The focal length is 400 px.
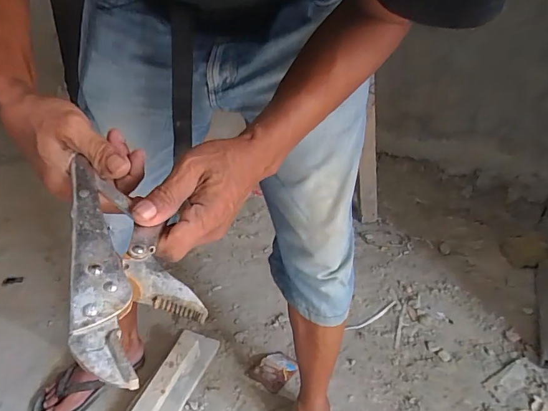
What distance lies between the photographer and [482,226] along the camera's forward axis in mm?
1504

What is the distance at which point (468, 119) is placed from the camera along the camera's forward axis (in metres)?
1.45

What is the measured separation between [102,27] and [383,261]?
110.8cm

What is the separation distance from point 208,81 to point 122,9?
0.14m

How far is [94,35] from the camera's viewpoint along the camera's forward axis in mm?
521

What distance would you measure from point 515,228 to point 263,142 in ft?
4.71

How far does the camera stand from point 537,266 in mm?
1379

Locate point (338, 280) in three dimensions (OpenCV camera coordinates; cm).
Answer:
(9.2, 10.9, 58.0)

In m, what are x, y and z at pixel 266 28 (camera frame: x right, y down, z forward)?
(-0.010, -0.212, 0.476)

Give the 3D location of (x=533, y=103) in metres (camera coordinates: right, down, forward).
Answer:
(0.805, -0.317, 1.292)

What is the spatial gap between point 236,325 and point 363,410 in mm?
367

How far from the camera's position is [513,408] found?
2.992ft

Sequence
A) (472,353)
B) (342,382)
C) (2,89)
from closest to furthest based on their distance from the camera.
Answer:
(2,89)
(342,382)
(472,353)

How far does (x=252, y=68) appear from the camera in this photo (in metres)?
0.51

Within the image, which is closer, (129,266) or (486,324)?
(129,266)

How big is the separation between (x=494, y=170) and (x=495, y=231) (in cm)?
21.9

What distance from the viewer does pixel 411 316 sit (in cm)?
113.5

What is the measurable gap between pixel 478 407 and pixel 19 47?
1061 mm

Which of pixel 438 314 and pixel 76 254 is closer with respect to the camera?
pixel 76 254

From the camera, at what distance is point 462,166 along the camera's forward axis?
151.9cm

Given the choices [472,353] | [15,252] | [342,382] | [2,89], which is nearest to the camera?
[2,89]

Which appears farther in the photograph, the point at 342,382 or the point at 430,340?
the point at 430,340

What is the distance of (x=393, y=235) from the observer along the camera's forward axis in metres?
1.46
